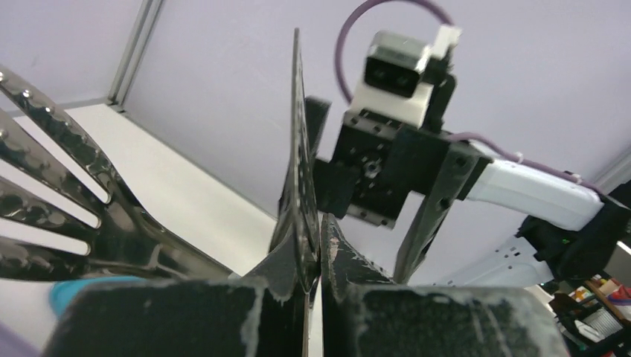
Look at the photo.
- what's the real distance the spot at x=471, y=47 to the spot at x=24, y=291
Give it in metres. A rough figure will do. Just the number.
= 0.80
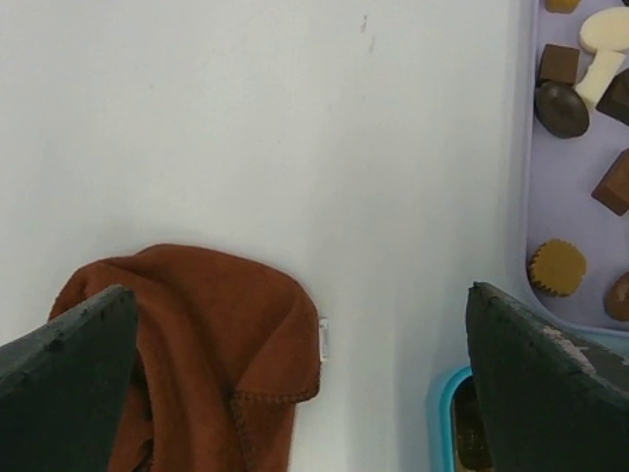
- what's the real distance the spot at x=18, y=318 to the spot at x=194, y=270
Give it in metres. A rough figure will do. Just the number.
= 0.11
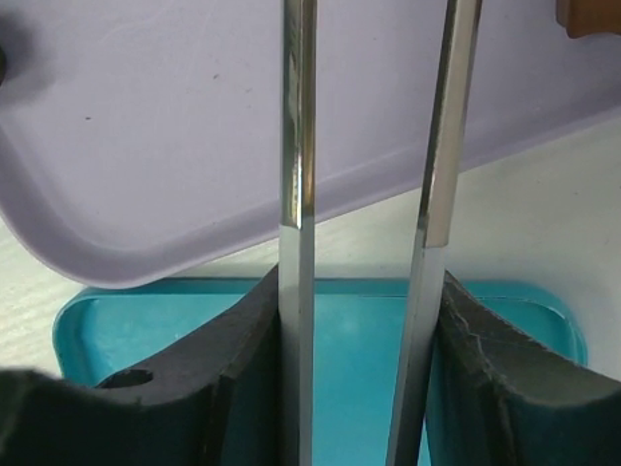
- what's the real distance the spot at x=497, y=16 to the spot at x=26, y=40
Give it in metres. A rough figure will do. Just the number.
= 0.14
